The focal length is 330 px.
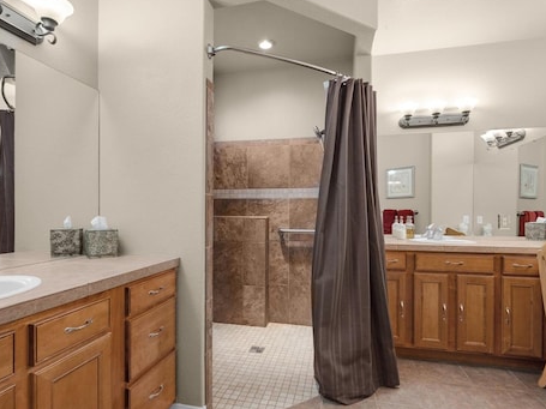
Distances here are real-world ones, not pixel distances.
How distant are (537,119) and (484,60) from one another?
2.24 ft

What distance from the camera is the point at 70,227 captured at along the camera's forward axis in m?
1.79

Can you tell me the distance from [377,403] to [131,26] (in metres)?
2.65

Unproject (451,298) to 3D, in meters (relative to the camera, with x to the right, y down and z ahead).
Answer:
(1.30, 0.69, 2.43)

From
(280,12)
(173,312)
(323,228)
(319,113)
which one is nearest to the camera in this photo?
(173,312)

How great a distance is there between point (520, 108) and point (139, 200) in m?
3.22

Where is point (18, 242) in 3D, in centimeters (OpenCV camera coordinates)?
(-124, 19, 159)

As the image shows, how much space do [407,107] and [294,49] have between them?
46.5 inches

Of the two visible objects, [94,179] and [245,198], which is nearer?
[94,179]

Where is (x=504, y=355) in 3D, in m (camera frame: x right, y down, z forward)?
(1.66, 1.09, 2.38)

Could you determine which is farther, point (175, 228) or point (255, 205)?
point (255, 205)

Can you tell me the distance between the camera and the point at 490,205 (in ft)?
9.69

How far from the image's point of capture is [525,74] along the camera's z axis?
9.76 ft

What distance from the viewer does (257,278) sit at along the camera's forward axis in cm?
328

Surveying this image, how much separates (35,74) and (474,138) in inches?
128

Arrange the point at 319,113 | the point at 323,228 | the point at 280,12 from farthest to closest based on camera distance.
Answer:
the point at 319,113 → the point at 280,12 → the point at 323,228

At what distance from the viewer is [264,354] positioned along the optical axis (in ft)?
8.61

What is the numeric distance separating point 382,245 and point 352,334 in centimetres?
59

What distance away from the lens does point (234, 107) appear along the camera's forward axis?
3603 millimetres

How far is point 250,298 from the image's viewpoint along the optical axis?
3279 mm

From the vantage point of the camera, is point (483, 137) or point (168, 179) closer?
point (168, 179)

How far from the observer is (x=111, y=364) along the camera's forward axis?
4.17 feet

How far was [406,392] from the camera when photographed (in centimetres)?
207
